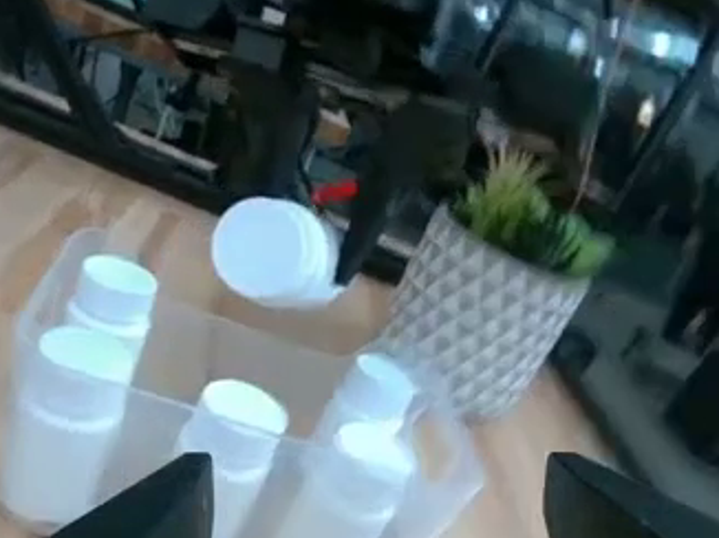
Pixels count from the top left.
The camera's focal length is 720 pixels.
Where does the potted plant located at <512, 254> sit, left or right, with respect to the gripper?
right
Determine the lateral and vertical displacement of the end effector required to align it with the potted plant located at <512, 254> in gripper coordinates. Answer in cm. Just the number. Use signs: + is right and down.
(12, 5)
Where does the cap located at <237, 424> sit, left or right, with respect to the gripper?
left
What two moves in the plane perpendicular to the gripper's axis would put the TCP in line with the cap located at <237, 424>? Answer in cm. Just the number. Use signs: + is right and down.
(-4, 6)
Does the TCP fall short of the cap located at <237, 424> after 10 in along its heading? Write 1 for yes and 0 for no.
0
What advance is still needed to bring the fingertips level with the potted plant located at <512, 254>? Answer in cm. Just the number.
42
